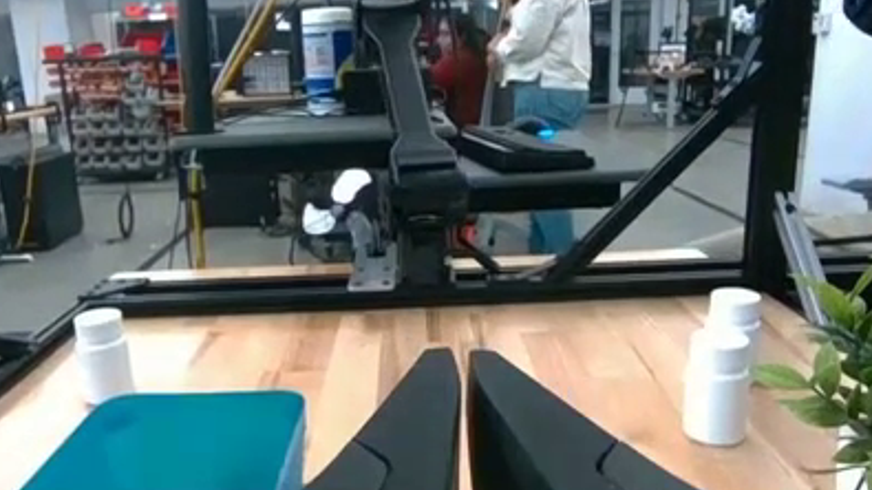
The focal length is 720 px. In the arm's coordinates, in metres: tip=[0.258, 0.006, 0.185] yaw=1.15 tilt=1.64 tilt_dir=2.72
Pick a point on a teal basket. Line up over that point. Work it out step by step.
Teal basket: at (177, 460)
Where the gripper would land: below the picture
Gap right in the picture: about -0.160 m
Gap up in the picture: about 0.301 m
Picture right, in the arm's axes = (cos(yaw), sin(yaw)) = (cos(1.15), sin(1.15)) = (0.408, 0.913)
Picture up, in the arm's axes = (-sin(yaw), cos(yaw)) = (-0.913, 0.408)
Move = gap right * picture right + gap up * picture up = -0.160 * (0.408, 0.913) + 0.301 * (-0.913, 0.408) = (-0.340, -0.023) m
Goal = tip + move = (0.258, 0.006) + (-0.340, -0.023) = (-0.082, -0.017) m
Distance to move = sqrt((-0.340)^2 + (-0.023)^2) = 0.341 m
Lined up to begin with (within 0.02 m)? 0.341 >= 0.02, so no
